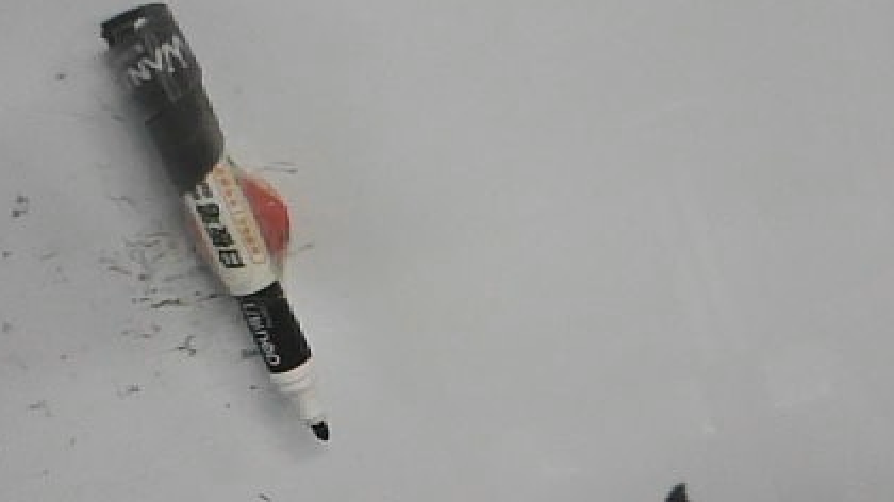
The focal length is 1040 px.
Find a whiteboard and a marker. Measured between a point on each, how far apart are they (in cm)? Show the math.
Whiteboard: at (756, 198), depth: about 35.4 cm
Marker: at (152, 58), depth: about 27.1 cm
Offset across the image: about 17.9 cm
Depth offset = 35.4 - 27.1 = 8.3 cm
Total distance = sqrt(offset across the image^2 + depth offset^2) = sqrt(17.9^2 + 8.3^2) = 19.7 cm
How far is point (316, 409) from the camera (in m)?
0.330
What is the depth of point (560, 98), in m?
0.326
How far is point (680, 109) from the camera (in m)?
0.335
